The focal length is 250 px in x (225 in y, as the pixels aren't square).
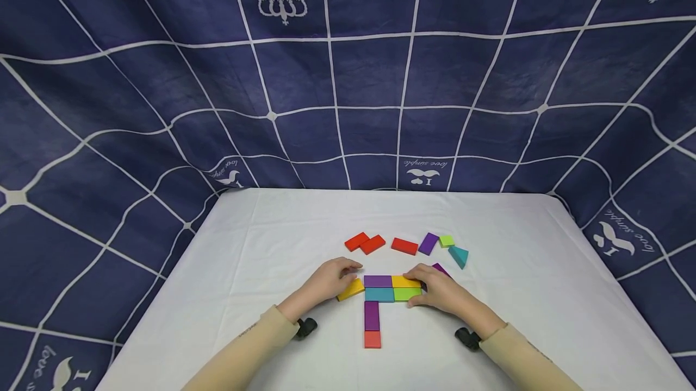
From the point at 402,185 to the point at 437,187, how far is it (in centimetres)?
10.4

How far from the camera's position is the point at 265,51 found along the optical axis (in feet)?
1.63

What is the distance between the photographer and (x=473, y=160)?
2.181 feet

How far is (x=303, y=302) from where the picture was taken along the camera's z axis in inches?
16.70

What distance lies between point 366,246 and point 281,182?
0.36 meters

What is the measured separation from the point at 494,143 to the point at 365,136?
0.31 meters

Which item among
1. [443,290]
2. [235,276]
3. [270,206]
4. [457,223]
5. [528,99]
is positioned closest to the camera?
[443,290]

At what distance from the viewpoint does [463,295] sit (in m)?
0.44

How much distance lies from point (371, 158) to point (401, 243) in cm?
27.1

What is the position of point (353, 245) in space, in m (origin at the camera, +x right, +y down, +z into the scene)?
(0.002, 0.137, 0.621)

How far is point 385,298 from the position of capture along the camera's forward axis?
1.717 ft

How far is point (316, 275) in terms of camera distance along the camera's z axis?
1.555ft

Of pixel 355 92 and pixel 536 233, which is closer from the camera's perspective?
pixel 355 92

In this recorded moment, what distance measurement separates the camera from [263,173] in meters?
0.77

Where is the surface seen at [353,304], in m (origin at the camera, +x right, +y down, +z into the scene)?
(0.002, 0.251, 0.518)

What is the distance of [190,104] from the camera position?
0.58 metres

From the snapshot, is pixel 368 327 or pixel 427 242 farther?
pixel 427 242

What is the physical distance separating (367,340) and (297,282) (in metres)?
0.20

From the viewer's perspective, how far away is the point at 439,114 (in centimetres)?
58.3

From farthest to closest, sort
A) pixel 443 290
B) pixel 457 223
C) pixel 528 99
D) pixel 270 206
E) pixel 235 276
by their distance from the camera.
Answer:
1. pixel 270 206
2. pixel 457 223
3. pixel 235 276
4. pixel 528 99
5. pixel 443 290

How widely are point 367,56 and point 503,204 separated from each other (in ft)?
1.86

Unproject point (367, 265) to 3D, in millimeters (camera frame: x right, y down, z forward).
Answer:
(35, 180, 580)

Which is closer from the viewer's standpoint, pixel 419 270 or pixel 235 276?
pixel 419 270
